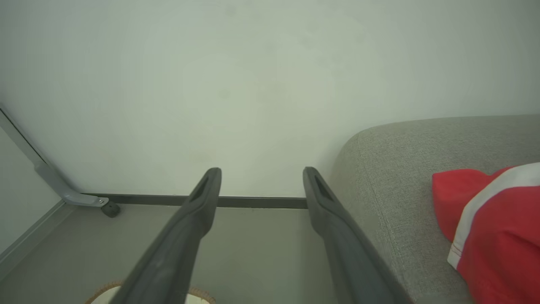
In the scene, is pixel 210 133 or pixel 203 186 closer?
pixel 203 186

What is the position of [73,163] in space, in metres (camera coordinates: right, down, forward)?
(-0.701, -0.011, 0.708)

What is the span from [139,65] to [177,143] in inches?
8.03

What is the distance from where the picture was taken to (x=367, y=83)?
40.2 cm

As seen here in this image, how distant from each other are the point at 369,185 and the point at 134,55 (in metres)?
0.535

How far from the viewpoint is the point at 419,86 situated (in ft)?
1.277

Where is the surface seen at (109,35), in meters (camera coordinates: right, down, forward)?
(-0.344, -0.278, 0.425)

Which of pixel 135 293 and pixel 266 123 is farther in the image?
pixel 266 123

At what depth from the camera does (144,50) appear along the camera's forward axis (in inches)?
17.09

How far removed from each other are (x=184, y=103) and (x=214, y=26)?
0.189 metres

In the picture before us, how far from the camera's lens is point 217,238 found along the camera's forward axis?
626 mm

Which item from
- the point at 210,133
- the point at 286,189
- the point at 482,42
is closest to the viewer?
the point at 482,42

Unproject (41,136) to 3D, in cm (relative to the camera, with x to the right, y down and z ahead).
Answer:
(-76.4, -10.1, 64.9)

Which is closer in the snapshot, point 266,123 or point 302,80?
point 302,80

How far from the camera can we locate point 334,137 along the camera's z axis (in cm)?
49.1

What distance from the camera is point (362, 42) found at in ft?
1.184

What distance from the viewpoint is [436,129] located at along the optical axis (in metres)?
0.329

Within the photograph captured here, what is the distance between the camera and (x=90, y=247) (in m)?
0.661

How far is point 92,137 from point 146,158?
17.4 centimetres

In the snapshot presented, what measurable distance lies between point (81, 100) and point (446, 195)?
30.99 inches

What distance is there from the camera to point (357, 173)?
323 mm

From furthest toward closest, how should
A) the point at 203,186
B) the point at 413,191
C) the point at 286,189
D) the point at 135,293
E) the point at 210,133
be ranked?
the point at 286,189, the point at 210,133, the point at 413,191, the point at 203,186, the point at 135,293

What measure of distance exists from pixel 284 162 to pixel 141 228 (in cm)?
53.9
